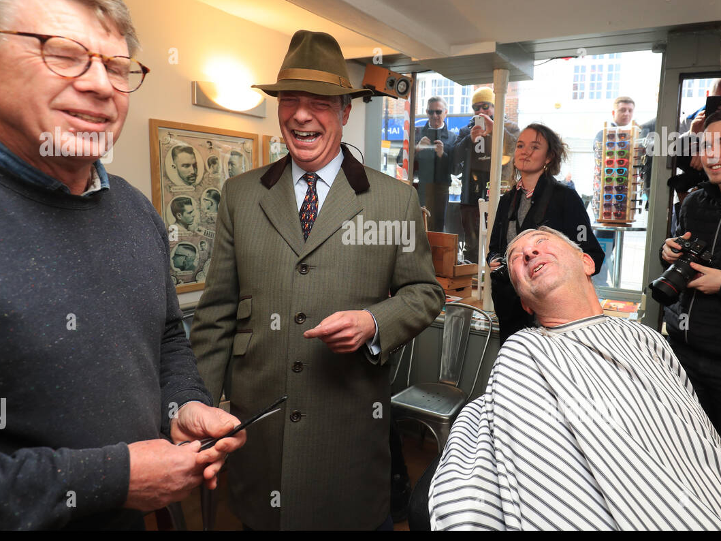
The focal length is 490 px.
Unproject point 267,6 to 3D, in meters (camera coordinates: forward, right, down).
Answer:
(3.25, -0.60, -1.73)

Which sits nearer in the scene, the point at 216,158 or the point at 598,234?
the point at 216,158

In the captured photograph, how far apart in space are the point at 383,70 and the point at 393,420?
2.97 metres

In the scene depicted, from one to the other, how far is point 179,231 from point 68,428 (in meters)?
2.59

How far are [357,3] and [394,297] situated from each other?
205 centimetres

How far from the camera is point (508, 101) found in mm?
4477

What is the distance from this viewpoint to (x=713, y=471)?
1.12m

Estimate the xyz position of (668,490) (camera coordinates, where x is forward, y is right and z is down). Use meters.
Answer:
(1.00, 0.64, 0.45)

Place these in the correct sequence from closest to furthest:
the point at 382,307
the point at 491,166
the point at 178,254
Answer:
the point at 382,307, the point at 178,254, the point at 491,166

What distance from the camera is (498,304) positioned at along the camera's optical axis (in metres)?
2.67

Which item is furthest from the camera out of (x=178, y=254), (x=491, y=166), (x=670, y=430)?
(x=491, y=166)

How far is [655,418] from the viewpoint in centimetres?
120

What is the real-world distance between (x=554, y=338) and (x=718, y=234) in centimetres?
118

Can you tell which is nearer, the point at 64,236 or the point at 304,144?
the point at 64,236

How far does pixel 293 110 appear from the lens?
155 cm

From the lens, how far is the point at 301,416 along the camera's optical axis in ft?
4.85

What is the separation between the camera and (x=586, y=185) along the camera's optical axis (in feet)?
14.1

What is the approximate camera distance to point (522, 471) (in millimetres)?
1119

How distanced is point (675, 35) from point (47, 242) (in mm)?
4253

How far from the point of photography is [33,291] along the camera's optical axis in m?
0.77

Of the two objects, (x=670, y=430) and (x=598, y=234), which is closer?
(x=670, y=430)

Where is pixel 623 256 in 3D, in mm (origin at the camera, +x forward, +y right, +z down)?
(4160, 2260, -120)

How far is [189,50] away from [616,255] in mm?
3688
